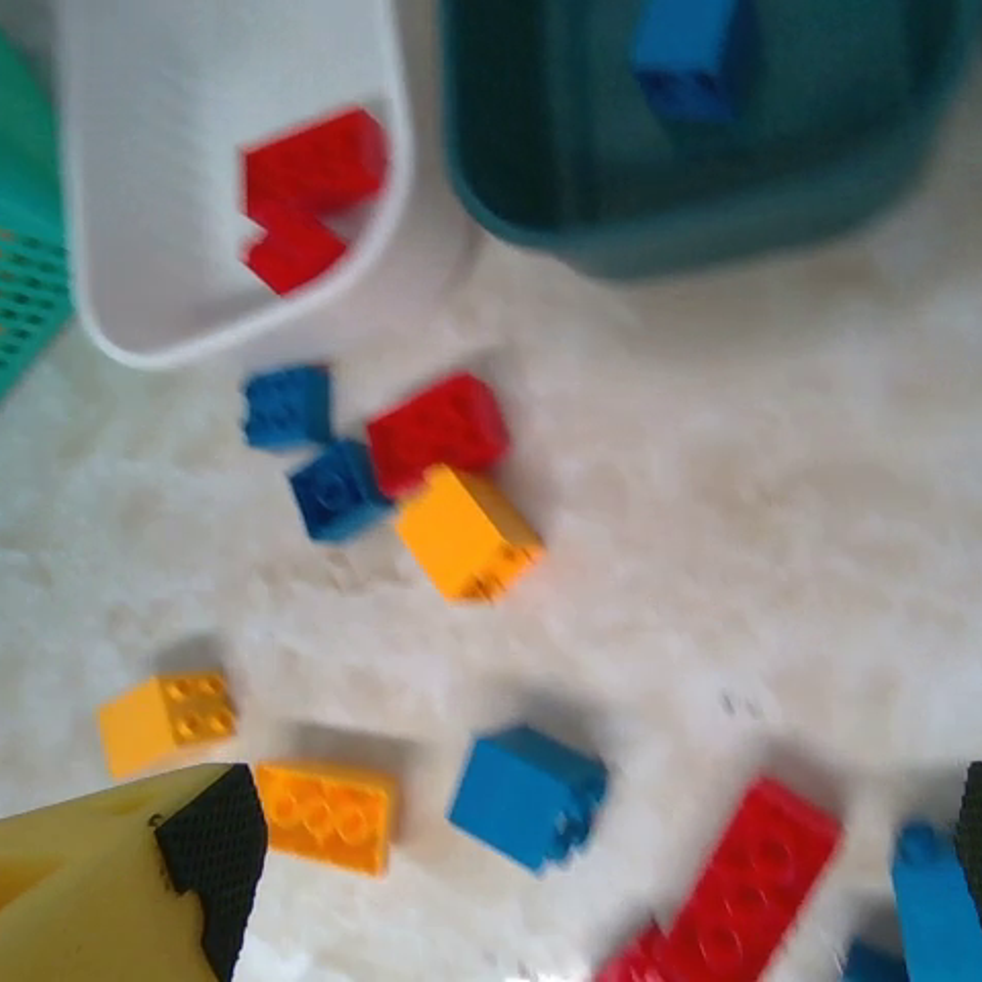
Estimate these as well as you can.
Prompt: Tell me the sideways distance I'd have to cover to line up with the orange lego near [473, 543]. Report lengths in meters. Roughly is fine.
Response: 0.05 m to the left.

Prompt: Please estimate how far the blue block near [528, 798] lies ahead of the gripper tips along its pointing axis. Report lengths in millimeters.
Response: About 125 mm.

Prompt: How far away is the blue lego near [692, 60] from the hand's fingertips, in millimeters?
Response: Estimated at 256 mm.

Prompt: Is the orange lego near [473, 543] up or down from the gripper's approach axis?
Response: Move down.

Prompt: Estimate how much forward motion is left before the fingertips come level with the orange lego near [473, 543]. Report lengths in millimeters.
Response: 178 mm.

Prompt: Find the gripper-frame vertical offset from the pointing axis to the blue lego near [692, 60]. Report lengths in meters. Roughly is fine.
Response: For the arm to point straight at the blue lego near [692, 60], its up/down shift in the tool frame is 0.09 m up.

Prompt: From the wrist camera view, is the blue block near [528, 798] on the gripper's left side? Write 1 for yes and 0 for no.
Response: 1

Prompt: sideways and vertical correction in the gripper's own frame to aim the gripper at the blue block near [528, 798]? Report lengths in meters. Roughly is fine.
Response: The gripper should go 0.03 m to the left and 0.13 m down.

